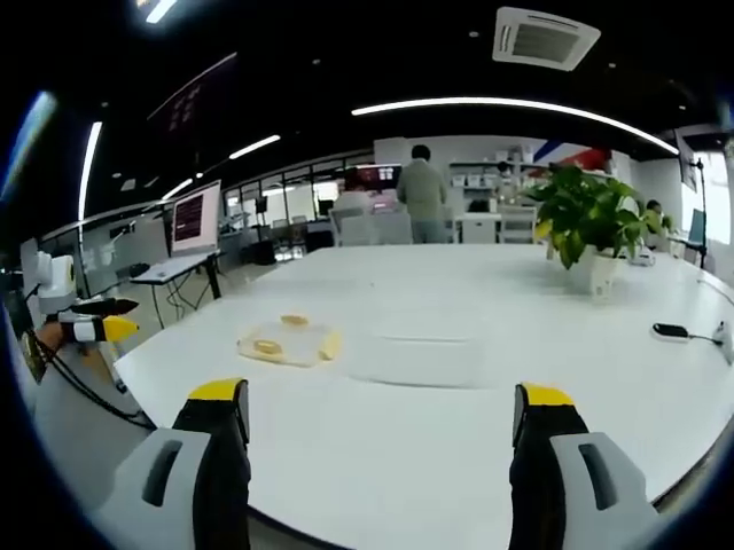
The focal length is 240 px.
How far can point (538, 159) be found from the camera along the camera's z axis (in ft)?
14.657

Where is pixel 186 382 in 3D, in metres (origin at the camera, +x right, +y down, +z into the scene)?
(-0.321, 0.175, 0.287)

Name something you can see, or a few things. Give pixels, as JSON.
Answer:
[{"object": "potted plant", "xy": [585, 224]}]

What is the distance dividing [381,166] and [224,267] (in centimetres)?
373.6

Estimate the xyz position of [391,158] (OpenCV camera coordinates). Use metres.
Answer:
(0.367, -2.932, 5.416)

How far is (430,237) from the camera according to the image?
2.614 m

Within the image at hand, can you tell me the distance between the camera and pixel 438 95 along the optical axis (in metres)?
3.145

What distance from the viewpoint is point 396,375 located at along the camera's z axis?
314mm

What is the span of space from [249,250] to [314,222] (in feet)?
5.225

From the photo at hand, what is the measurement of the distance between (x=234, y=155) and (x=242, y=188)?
1.218 m

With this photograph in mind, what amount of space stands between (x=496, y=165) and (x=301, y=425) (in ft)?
19.511

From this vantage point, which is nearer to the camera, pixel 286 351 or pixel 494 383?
pixel 494 383

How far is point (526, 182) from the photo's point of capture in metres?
4.615

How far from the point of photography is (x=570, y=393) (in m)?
0.208

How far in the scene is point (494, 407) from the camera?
0.229 metres

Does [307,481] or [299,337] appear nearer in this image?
[307,481]

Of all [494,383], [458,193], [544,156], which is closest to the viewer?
[494,383]

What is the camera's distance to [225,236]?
4.410m
